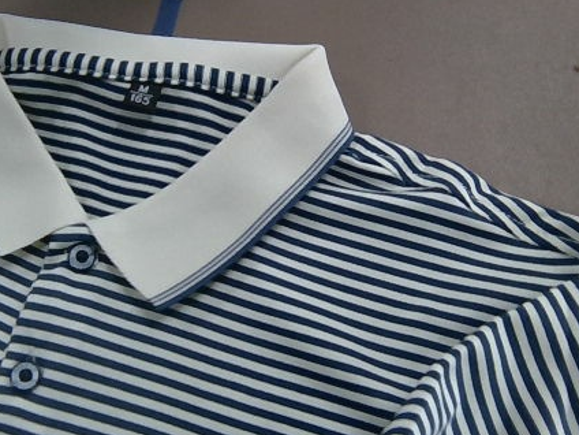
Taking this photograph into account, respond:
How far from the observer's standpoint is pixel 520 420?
22.2cm

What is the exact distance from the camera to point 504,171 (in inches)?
10.70

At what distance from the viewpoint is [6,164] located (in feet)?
0.836

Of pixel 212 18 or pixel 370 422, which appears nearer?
pixel 370 422

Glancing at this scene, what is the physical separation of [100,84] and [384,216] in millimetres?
134

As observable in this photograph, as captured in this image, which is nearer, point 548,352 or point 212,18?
point 548,352

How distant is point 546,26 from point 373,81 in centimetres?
8.4

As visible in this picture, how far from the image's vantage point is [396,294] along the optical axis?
24.8cm

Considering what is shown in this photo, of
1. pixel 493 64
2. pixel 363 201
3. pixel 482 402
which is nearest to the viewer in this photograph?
pixel 482 402

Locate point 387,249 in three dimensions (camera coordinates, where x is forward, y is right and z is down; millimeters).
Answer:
(255, 38, 13)

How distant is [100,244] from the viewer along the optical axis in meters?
0.246

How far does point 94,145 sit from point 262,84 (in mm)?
78

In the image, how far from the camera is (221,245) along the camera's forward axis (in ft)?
0.814

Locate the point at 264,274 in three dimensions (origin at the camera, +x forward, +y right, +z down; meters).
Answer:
(0.248, -0.010, 0.022)

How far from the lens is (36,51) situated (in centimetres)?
27.2

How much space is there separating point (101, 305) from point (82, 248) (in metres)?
0.025

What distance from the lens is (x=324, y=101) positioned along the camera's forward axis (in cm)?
26.5

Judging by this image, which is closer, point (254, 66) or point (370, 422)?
point (370, 422)

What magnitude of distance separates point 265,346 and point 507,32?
0.590ft

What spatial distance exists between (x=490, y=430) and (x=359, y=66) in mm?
160

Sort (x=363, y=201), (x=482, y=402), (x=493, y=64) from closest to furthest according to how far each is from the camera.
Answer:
1. (x=482, y=402)
2. (x=363, y=201)
3. (x=493, y=64)

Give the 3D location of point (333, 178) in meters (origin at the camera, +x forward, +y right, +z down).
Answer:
(0.266, 0.018, -0.016)

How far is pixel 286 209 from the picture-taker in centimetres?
25.1
